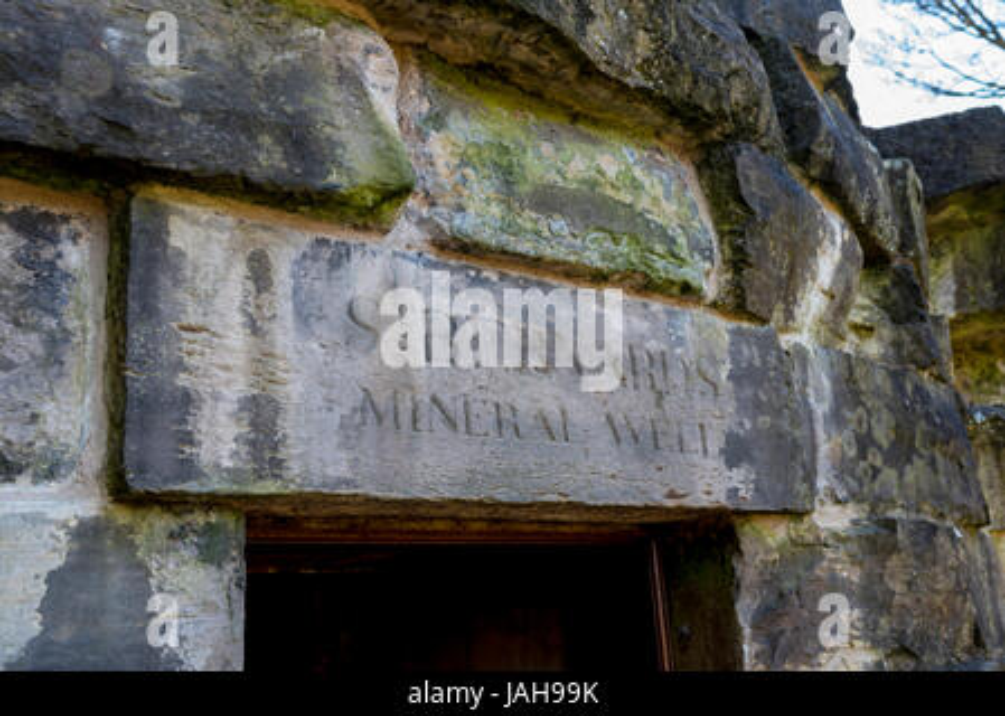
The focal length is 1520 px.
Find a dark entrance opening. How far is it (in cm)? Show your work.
Position in the image: (482, 607)
Edges: (249, 607), (728, 607)
Size in pixels = 728 - 249 = 479 px
True size ≈ 80.0 cm
Depth = focal length * true size / size in pixels = 1520 * 80.0 / 479 = 253.9 cm
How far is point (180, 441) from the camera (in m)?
1.439
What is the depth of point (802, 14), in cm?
219.1
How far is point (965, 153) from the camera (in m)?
2.551
